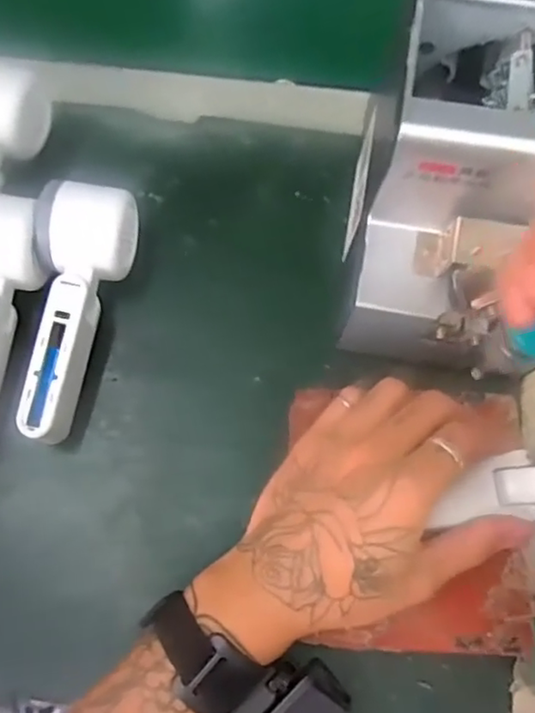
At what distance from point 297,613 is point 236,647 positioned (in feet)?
0.108

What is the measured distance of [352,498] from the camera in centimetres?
28.6

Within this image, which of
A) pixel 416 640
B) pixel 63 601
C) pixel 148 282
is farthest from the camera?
pixel 148 282

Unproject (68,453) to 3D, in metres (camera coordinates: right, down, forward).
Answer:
(-0.128, 0.063, 0.380)

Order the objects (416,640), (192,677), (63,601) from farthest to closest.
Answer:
(63,601)
(416,640)
(192,677)

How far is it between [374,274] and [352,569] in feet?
0.519

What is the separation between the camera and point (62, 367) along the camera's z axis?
0.359 m

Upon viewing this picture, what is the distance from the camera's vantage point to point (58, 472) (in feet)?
1.233

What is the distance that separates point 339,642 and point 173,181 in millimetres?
321

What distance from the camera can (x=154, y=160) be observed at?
0.445 metres

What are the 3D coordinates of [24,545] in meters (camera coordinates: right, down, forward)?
(-0.154, 0.120, 0.368)

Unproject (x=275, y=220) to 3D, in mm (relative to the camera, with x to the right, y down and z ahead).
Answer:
(5, -94, 436)

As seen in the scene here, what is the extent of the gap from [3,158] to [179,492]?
10.10 inches

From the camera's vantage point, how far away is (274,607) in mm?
284

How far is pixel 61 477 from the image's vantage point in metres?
0.375

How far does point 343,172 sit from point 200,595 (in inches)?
11.89

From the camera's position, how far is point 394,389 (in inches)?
12.83

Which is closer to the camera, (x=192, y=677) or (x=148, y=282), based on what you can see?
(x=192, y=677)

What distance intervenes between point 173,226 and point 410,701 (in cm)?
33.7

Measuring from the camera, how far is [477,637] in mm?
322

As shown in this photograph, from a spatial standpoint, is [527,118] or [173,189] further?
[173,189]

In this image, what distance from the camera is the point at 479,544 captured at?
30.6 centimetres

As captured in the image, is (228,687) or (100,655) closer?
(228,687)
